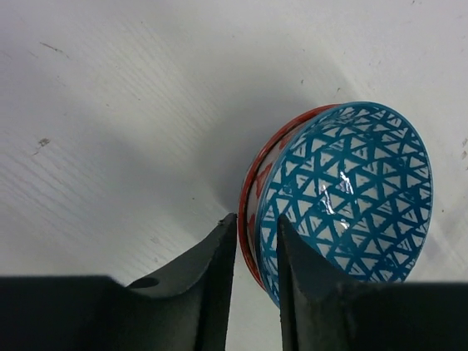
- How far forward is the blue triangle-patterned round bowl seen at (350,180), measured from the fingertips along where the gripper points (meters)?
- I'd say 0.060 m.
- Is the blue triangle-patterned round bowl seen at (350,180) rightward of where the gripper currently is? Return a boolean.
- true
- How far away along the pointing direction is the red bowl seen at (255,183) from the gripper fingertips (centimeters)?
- 2.1 cm or so.
